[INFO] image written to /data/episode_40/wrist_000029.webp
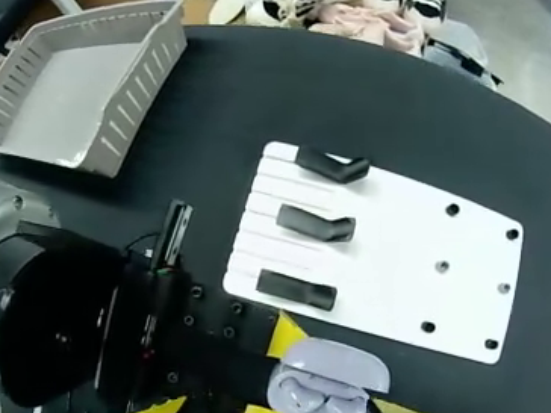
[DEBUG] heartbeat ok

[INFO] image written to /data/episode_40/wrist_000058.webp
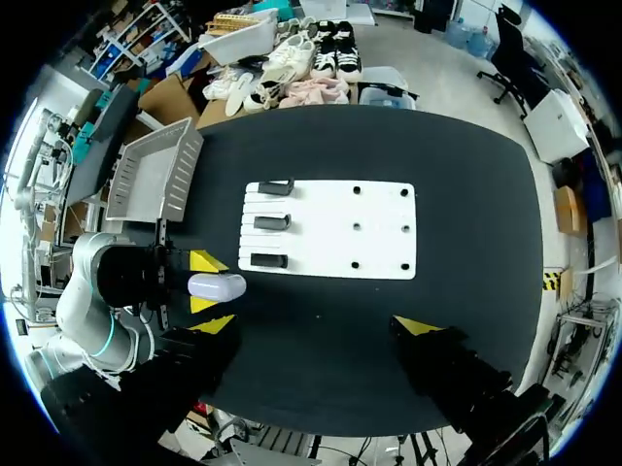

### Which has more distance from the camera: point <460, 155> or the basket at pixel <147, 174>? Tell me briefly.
the basket at pixel <147, 174>

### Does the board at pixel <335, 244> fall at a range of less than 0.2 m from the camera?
no

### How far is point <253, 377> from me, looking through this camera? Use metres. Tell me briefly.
It's roughly 0.332 m from the lens.

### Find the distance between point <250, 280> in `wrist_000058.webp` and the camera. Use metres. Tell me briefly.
Looks like 0.349 m.

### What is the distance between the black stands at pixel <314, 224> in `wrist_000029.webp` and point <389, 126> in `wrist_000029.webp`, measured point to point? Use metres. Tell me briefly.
That's roughly 0.154 m.

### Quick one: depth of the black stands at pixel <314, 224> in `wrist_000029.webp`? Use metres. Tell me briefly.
About 0.279 m from the camera.

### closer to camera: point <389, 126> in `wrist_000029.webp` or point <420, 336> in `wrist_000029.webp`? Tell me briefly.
I'd say point <420, 336> in `wrist_000029.webp`.

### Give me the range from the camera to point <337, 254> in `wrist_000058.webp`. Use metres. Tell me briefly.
It's about 0.322 m away.

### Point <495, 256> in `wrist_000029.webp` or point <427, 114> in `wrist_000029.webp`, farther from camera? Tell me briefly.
Point <427, 114> in `wrist_000029.webp`, I'd say.

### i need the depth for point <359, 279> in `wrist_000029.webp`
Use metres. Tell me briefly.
0.285 m, roughly.

